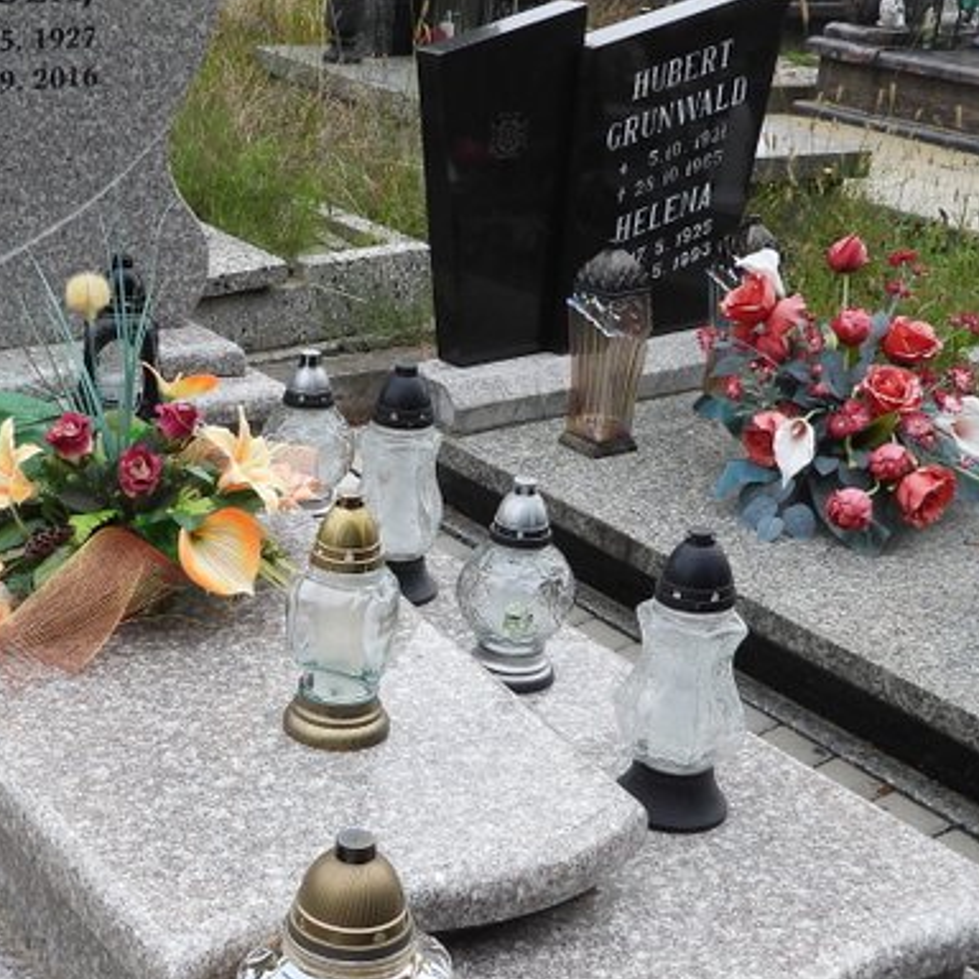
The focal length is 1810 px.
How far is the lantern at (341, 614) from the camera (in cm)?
196.4
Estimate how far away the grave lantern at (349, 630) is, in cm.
196.4
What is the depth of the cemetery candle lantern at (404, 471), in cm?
247.4
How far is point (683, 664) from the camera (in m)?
1.907
